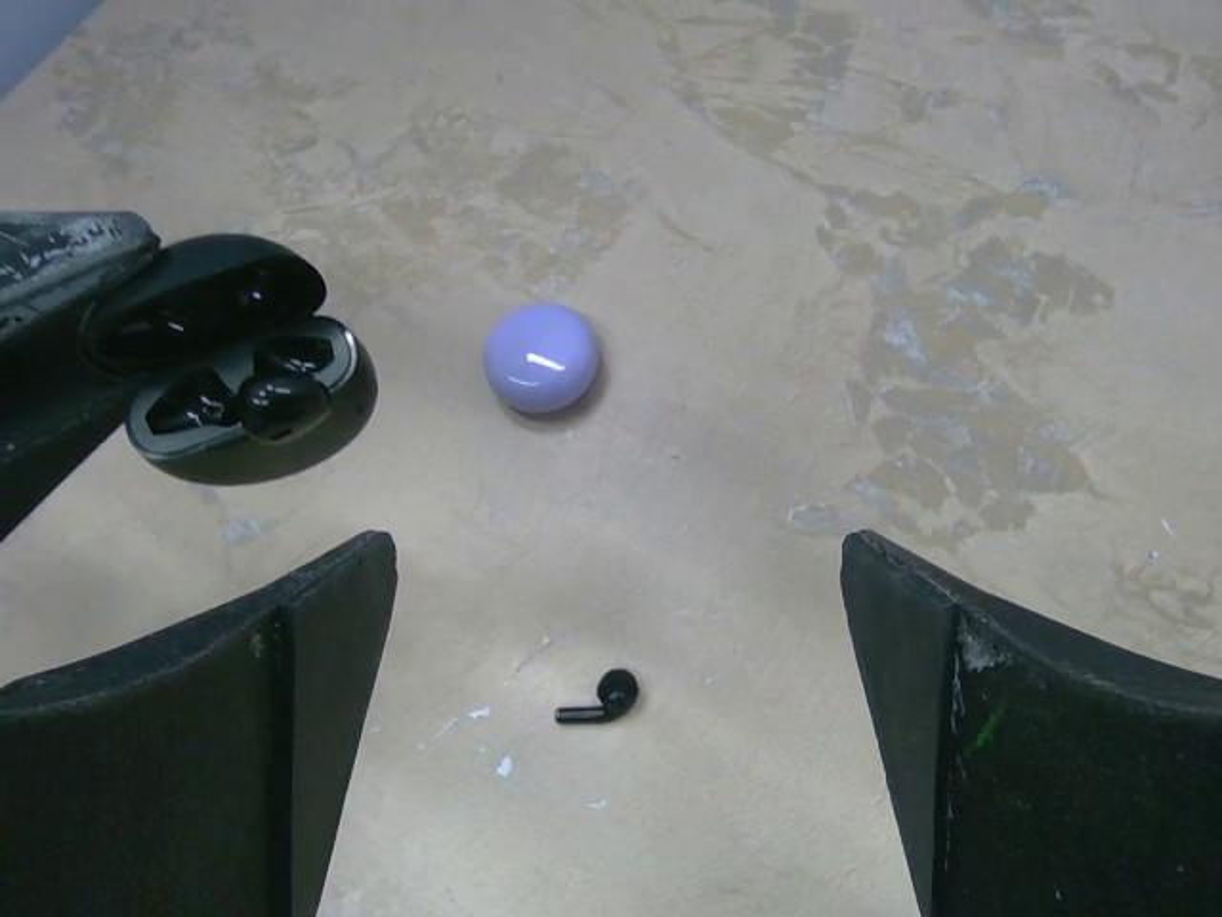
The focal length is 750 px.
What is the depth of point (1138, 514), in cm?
28.1
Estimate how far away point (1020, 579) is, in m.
0.278
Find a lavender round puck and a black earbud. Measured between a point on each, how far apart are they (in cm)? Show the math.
Lavender round puck: at (541, 354), depth ≈ 31.4 cm
Black earbud: at (617, 686), depth ≈ 27.4 cm
Gap in the image plane ≈ 13.1 cm
Depth gap = 31.4 - 27.4 = 4.0 cm
Straight-line distance = sqrt(gap in the image plane^2 + depth gap^2) = sqrt(13.1^2 + 4.0^2) = 13.7 cm
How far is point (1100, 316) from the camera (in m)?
0.311
